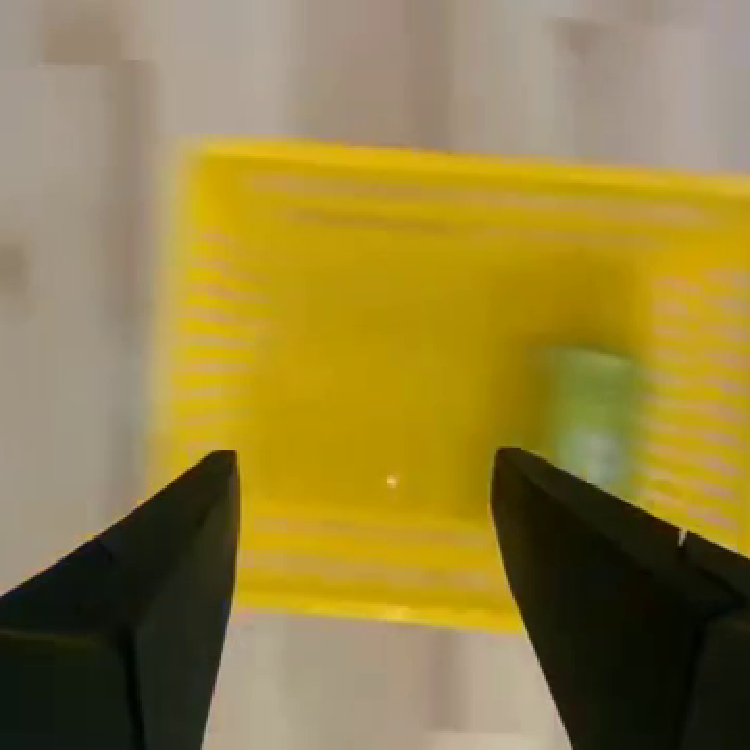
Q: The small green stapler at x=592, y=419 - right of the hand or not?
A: yep
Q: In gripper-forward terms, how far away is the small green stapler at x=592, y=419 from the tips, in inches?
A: 3.3
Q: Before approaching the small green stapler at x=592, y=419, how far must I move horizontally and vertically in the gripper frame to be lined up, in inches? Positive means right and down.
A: [2.7, 1.1]
